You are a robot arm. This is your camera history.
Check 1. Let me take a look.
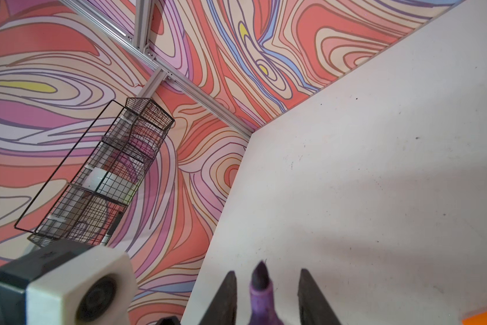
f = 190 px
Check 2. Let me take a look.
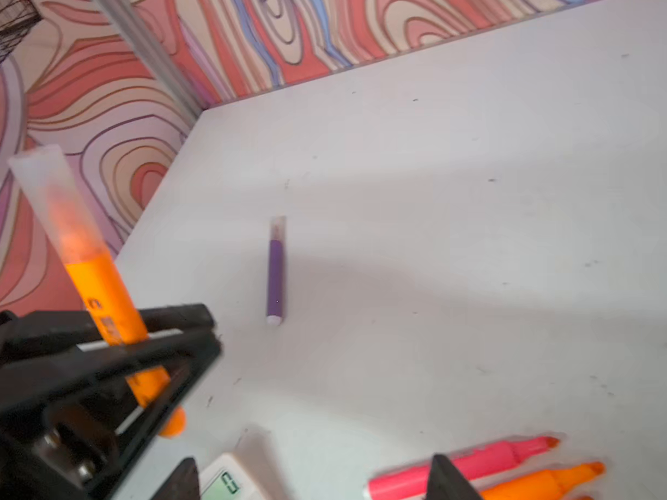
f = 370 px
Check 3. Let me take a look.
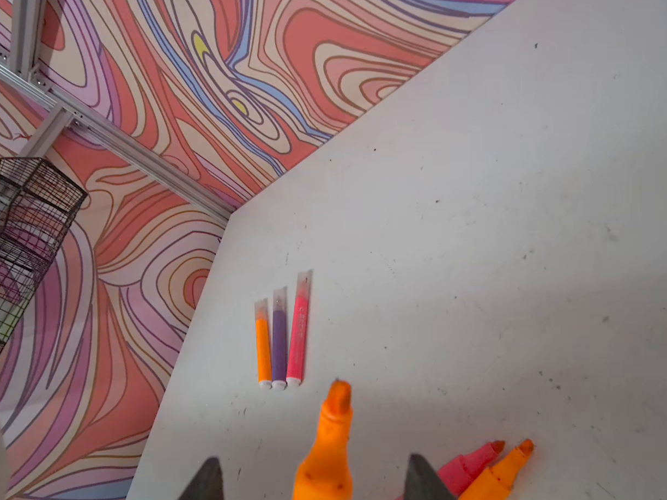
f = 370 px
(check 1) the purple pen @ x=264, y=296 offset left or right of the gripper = 0.1cm right.
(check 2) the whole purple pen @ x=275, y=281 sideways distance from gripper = 3.0cm left.
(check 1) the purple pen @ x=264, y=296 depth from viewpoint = 6.2cm.
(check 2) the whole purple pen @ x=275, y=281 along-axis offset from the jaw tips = 28.0cm.
